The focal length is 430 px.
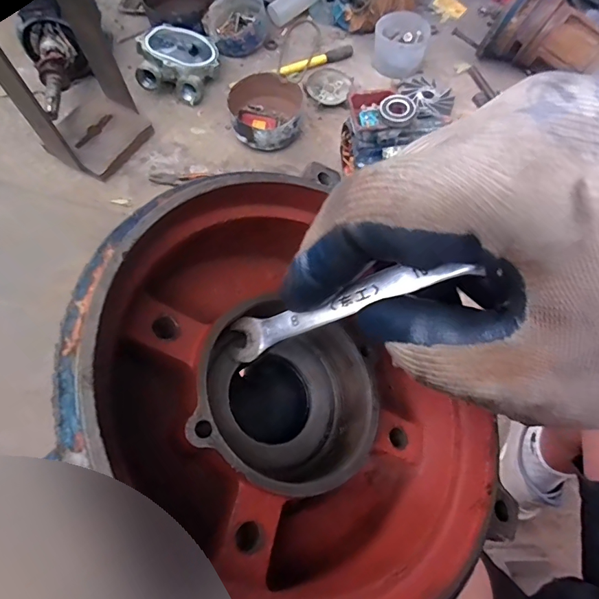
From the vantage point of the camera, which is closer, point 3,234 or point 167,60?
point 3,234

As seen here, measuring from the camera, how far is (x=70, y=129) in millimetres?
1098

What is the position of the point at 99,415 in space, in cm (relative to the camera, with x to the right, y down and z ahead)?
(-5.1, 2.9, 10.8)

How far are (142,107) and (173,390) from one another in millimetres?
1213

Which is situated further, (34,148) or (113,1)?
(113,1)

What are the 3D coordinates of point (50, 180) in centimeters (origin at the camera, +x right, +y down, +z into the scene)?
(-62.7, -30.0, 107.7)

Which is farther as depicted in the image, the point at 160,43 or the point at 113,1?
the point at 113,1

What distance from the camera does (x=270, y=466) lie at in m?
0.175

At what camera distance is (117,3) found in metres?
1.355

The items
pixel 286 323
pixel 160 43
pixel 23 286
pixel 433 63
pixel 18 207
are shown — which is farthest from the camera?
pixel 433 63

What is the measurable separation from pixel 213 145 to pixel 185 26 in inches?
16.02

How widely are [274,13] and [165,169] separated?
2.120ft

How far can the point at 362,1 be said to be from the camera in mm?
1262

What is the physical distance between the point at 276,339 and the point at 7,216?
111.6 centimetres

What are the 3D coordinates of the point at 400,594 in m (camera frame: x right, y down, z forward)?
(0.032, 0.093, 0.134)

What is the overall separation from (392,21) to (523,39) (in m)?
0.356

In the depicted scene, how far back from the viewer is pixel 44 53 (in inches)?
43.60

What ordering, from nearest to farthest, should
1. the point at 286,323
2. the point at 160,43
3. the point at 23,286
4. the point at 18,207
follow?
the point at 286,323, the point at 23,286, the point at 18,207, the point at 160,43

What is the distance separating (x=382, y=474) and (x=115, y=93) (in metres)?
1.187

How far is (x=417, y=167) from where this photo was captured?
0.111m

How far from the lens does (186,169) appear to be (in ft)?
3.630

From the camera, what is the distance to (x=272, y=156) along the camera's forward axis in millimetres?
1116

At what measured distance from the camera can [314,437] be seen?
0.190 m
